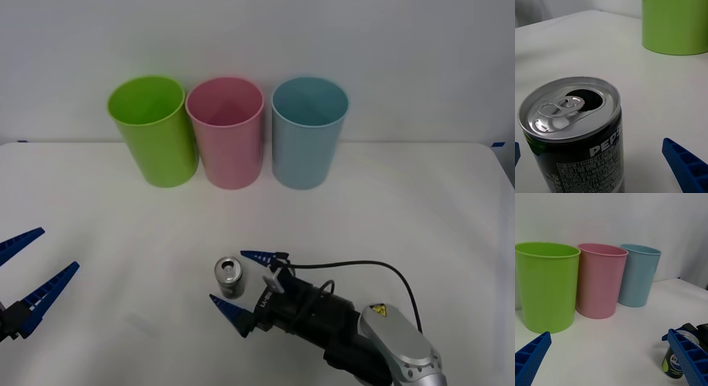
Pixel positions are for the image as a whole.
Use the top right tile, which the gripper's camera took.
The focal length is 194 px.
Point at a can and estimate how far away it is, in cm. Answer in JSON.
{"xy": [575, 155], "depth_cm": 8.4}
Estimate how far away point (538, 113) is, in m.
0.096
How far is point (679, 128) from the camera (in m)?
0.210
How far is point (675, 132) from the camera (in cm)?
20.6
